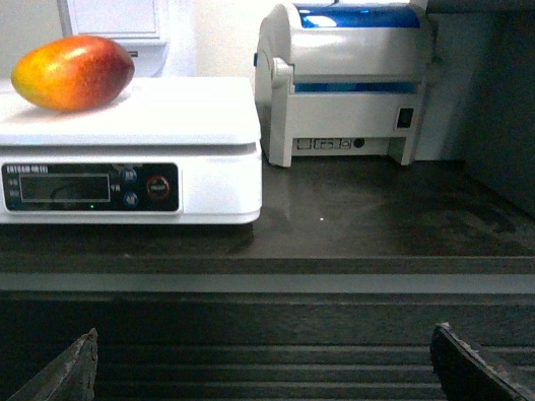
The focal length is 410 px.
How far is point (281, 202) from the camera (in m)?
0.403
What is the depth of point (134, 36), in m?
0.569
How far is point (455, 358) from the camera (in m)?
0.089
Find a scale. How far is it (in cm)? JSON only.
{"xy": [170, 152], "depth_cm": 30.9}
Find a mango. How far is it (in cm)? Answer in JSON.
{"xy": [75, 73], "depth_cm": 32.6}
